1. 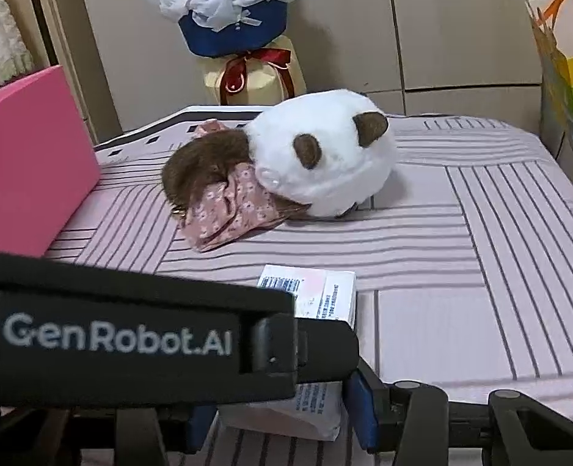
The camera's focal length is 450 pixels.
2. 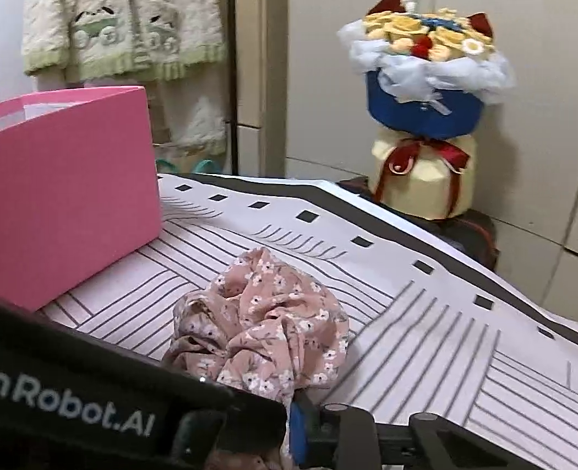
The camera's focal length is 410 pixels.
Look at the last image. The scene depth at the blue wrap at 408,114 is 23 inches.
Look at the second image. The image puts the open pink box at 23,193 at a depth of 7 inches.
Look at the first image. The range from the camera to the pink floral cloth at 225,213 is 10 inches.
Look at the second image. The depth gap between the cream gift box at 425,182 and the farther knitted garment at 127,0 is 9 inches.
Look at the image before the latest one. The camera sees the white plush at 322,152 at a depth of 9 inches.
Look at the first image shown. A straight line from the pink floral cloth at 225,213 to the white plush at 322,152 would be 3 inches long.
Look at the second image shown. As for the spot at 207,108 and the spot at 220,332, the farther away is the spot at 207,108.
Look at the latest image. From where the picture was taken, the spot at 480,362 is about 8 inches away.
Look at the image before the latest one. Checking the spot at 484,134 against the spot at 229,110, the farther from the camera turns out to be the spot at 229,110.
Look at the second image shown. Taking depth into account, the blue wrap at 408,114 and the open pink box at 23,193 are 21 inches apart.
